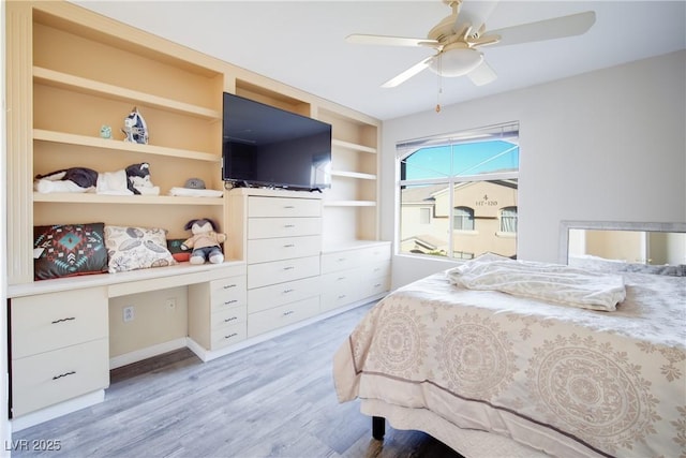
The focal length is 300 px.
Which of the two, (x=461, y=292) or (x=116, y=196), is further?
(x=116, y=196)

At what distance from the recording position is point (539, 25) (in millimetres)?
1521

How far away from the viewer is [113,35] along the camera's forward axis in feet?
6.93

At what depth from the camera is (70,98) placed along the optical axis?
214 centimetres

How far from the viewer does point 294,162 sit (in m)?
3.09

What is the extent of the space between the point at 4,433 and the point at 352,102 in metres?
3.61

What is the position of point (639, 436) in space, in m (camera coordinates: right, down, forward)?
(0.92, 0.64, 0.95)

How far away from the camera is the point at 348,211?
438cm

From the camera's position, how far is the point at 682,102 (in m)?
2.43

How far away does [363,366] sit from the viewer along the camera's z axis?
1599 millimetres

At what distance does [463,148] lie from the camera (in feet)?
12.1

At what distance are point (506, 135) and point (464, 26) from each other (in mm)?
2145

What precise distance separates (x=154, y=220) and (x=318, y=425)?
2014 mm

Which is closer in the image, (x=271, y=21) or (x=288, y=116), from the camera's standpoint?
(x=271, y=21)

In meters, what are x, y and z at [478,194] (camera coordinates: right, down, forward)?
(1.63, -0.41, 3.65)

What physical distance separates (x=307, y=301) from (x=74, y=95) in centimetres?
249

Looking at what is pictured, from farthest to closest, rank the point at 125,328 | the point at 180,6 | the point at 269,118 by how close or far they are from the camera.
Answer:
the point at 269,118
the point at 125,328
the point at 180,6

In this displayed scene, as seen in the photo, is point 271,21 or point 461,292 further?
point 271,21

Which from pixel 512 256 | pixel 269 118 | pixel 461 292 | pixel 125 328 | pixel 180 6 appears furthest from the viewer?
pixel 512 256

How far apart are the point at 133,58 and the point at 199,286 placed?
188 centimetres

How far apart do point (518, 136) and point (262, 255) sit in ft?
9.55

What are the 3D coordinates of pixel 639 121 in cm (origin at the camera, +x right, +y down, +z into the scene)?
(254, -92, 260)

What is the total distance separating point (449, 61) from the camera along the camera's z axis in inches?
65.4
